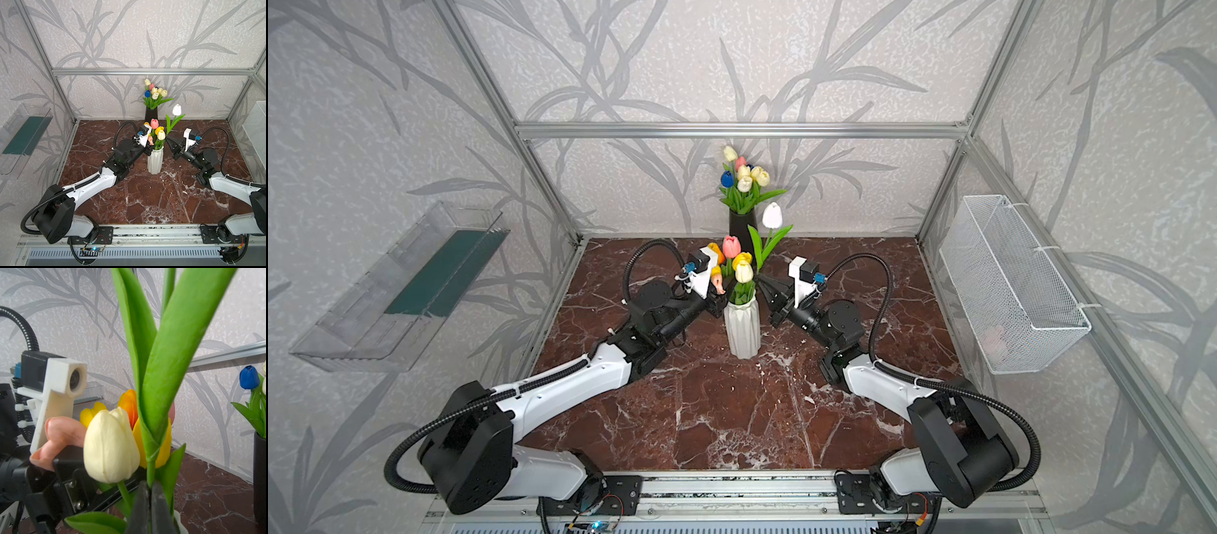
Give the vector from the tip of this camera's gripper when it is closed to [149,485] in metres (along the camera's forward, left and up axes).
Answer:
(-0.006, -0.001, 0.004)

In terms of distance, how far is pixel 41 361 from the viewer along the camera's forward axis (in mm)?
134

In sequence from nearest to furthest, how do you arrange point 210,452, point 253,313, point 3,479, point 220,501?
point 3,479
point 253,313
point 220,501
point 210,452

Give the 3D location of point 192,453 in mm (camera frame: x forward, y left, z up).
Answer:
(688, -289, -239)

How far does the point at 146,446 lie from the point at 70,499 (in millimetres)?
97

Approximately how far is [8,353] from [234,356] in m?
0.774

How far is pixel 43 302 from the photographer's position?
63.6 centimetres

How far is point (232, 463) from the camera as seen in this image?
1.748 ft

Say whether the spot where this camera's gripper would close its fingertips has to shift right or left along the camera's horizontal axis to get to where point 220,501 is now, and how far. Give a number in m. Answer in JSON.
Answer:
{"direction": "right", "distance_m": 0.246}

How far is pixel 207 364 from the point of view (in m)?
0.536

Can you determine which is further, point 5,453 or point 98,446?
point 5,453

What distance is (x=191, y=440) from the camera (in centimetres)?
70.5

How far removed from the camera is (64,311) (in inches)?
26.32

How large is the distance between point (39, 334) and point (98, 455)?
0.696 m

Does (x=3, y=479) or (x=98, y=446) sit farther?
(x=3, y=479)

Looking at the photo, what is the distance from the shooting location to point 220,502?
407mm

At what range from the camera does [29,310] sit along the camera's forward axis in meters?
0.620

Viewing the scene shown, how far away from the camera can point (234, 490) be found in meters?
0.428

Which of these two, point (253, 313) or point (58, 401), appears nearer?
point (58, 401)

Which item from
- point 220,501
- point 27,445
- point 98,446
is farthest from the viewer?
point 220,501

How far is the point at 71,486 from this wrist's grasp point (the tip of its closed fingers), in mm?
71

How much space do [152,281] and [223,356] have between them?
1.628ft

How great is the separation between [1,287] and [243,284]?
2.605ft

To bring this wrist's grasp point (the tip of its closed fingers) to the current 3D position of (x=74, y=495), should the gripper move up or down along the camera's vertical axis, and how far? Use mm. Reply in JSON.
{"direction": "down", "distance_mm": 25}

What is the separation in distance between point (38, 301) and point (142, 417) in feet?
2.502

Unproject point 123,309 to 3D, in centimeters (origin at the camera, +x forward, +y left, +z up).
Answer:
(7.1, 0.4, 4.0)

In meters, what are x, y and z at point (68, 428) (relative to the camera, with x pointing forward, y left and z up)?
(0.131, 0.053, -0.022)
